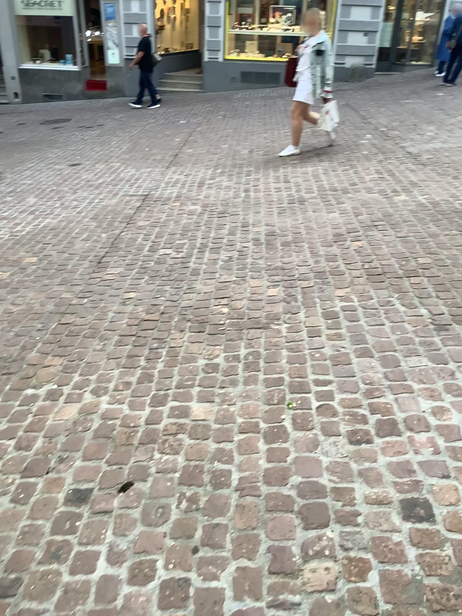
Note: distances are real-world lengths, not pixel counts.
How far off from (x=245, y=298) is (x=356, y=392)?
1.10 m

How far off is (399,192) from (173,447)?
363 centimetres

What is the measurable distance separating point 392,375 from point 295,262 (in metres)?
1.41

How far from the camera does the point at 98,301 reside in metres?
3.31

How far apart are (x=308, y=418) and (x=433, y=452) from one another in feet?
1.61

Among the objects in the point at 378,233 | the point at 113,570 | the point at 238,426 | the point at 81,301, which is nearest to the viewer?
the point at 113,570

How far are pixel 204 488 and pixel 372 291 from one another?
5.60 feet

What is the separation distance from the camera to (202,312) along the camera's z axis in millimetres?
3029

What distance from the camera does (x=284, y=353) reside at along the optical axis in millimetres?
2559

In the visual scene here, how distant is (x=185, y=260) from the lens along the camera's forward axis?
12.4ft

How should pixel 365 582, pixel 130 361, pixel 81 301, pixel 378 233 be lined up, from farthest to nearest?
pixel 378 233 > pixel 81 301 > pixel 130 361 > pixel 365 582

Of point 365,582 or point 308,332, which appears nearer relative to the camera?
point 365,582

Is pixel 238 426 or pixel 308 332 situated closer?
pixel 238 426

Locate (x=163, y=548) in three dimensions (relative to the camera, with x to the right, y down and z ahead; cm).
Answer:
(-21, 79, 164)

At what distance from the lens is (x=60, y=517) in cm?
178

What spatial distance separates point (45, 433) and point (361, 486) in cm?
131

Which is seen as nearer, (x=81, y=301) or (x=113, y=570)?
(x=113, y=570)

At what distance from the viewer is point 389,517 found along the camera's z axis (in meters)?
1.64

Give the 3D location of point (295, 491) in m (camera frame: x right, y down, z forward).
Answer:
(0.23, 0.66, 1.78)

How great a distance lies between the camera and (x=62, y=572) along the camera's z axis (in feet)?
5.24

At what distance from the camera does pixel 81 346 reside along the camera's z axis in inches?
111

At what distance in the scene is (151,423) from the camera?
2186 mm

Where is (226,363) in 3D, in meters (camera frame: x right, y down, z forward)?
(-0.02, 0.31, 2.54)
